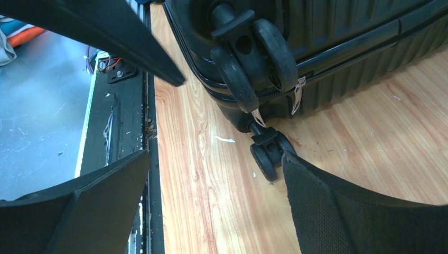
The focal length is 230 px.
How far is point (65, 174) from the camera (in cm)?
39.3
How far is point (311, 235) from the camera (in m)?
0.099
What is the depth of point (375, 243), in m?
0.059
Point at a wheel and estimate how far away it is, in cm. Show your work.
Location: (259, 153)
Edge pixels: (252, 144), (274, 180)
Span in pixels = sqrt((274 - 252)^2 + (180 - 144)^2) = 42 px
Physical span ≈ 5.0 cm
Depth = focal length * physical span / span in pixels = 230 * 5.0 / 42 = 27.4 cm
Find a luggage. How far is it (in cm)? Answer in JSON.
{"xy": [279, 54], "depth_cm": 13.5}
